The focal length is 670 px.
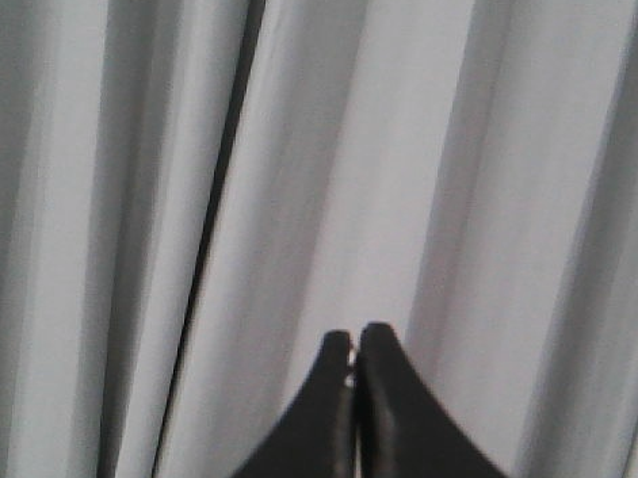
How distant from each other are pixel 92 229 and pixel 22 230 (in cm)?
8.7

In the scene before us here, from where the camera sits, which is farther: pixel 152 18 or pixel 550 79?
pixel 550 79

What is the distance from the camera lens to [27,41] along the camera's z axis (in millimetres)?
618

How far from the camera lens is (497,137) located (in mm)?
700

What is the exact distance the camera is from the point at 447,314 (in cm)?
76.0

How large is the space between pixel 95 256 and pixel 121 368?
0.454ft

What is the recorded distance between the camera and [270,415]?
2.511 ft

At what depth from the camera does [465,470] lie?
0.072 metres

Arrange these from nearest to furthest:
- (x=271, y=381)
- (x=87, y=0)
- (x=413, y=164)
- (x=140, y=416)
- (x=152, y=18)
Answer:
(x=87, y=0) → (x=152, y=18) → (x=413, y=164) → (x=140, y=416) → (x=271, y=381)

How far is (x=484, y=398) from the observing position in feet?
2.527

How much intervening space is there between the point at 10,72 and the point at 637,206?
25.89 inches

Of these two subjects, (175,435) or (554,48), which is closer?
(554,48)

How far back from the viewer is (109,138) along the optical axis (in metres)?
0.620

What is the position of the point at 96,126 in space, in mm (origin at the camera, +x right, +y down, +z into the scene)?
(-198, -101, 605)

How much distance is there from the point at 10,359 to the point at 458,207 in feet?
1.602

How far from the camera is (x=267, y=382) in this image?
0.749m

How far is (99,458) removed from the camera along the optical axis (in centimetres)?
74.3

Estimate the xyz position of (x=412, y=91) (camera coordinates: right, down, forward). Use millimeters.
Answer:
(92, -146, 647)

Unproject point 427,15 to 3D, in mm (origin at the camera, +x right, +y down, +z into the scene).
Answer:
(104, -216, 628)

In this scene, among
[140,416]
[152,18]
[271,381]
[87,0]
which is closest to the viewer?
[87,0]

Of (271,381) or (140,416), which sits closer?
(140,416)

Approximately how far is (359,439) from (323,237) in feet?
2.016

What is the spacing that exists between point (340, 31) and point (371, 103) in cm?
7.8
